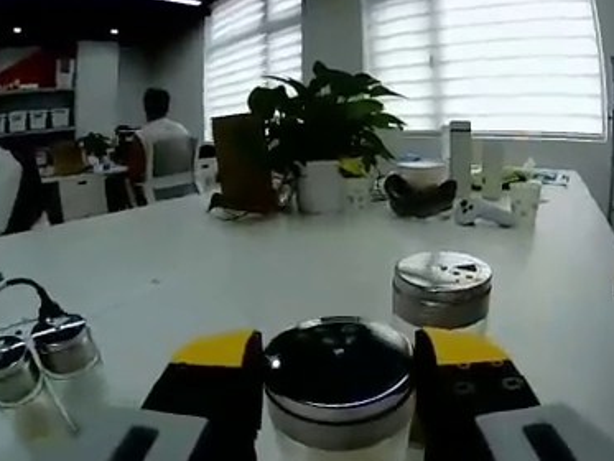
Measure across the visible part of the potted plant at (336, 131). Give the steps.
Physical size: about 29.5 cm
Opposite edges: (270, 157), (387, 112)
Apparent size = sqrt((387 - 270)^2 + (157 - 112)^2) = 125 px
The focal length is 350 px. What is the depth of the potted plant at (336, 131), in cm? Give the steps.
Distance = focal length * physical size / apparent size = 350 * 29.5 / 125 = 82.6 cm
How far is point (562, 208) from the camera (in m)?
0.748
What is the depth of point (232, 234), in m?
0.664
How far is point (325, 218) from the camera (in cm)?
77.4
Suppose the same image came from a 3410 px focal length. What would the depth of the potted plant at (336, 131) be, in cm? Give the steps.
Distance = focal length * physical size / apparent size = 3410 * 29.5 / 125 = 804.8 cm
